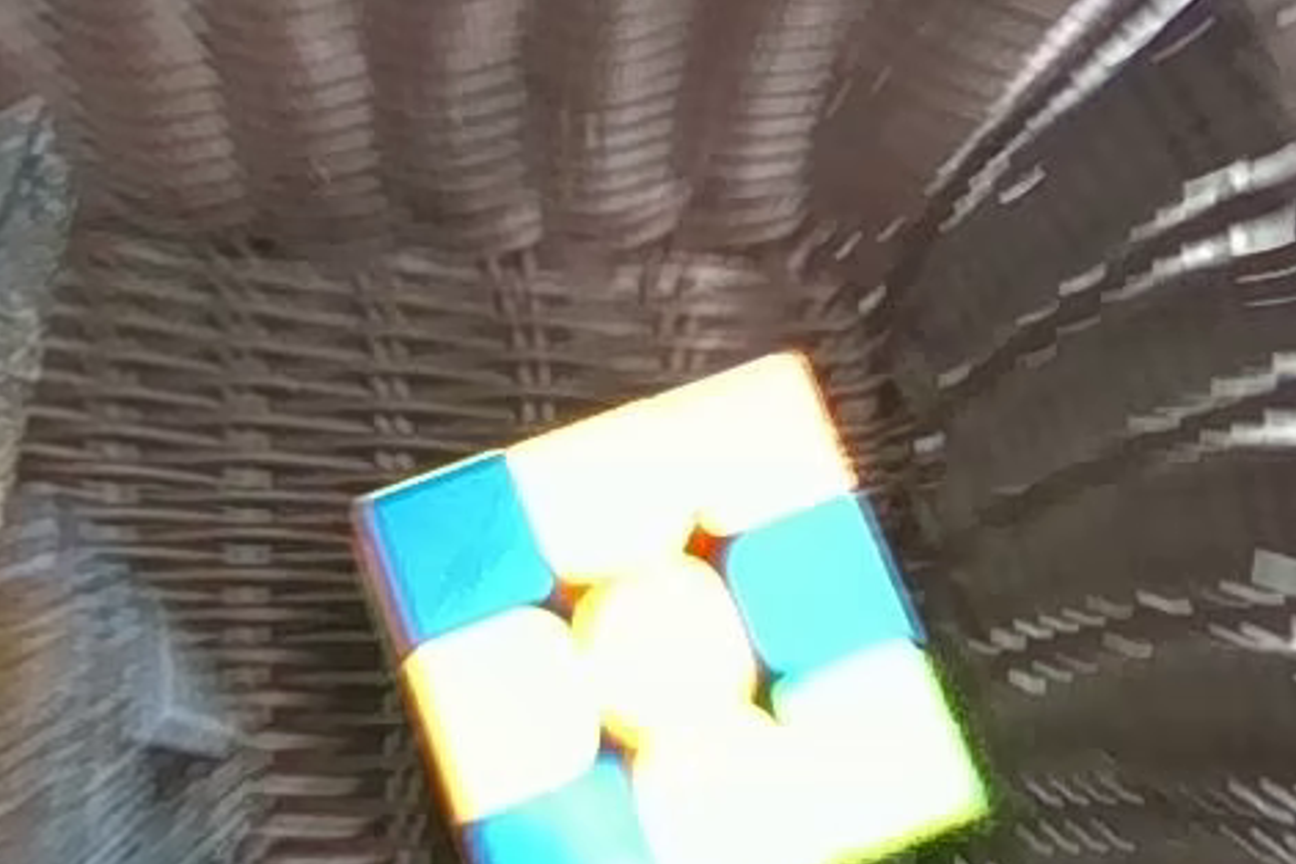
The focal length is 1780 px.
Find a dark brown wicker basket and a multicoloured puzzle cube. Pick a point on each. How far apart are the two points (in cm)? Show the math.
Dark brown wicker basket: pixel (606, 64), depth: about 25.3 cm
Multicoloured puzzle cube: pixel (692, 733), depth: about 23.1 cm
Offset across the image: about 9.0 cm
Depth offset = 25.3 - 23.1 = 2.2 cm
Distance = sqrt(offset across the image^2 + depth offset^2) = sqrt(9.0^2 + 2.2^2) = 9.3 cm
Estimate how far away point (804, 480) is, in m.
0.243
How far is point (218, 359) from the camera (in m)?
0.283
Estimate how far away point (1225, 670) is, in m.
0.211
